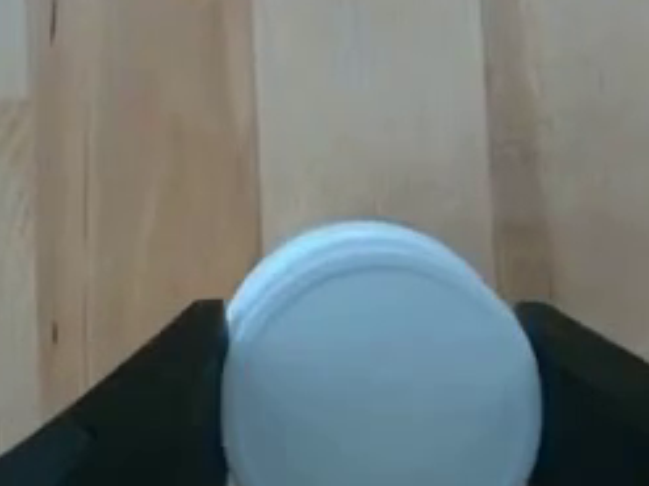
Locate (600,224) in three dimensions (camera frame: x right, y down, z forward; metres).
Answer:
(0.061, -0.004, 0.192)

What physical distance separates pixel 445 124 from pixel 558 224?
34 millimetres

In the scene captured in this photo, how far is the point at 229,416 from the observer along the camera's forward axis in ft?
0.312

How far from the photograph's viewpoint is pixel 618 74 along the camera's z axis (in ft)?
0.625

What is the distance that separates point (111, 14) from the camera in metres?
0.181

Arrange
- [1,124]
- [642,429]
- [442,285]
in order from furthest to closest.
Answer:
[1,124] > [442,285] > [642,429]

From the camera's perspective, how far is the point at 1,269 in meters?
0.181

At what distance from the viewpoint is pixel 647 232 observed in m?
0.192

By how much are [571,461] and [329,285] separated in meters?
0.031

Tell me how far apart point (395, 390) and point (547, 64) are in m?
0.116

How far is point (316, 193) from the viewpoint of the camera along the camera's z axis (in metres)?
0.187

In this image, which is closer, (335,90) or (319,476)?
(319,476)

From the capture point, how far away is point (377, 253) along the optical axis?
9.7cm

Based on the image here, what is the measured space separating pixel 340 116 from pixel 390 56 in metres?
0.017

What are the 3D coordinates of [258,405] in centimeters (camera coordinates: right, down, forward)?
(-0.7, 1.8, 9.6)

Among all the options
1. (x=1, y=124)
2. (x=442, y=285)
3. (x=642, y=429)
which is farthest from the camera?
(x=1, y=124)

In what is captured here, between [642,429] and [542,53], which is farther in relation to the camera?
[542,53]

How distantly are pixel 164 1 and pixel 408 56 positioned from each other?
0.181 ft

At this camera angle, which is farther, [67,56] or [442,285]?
[67,56]

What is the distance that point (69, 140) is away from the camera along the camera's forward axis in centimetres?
18.1

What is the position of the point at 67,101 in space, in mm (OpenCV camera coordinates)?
(-56, -31, 181)

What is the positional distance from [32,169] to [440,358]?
0.116 m

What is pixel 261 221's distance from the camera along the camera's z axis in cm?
18.6
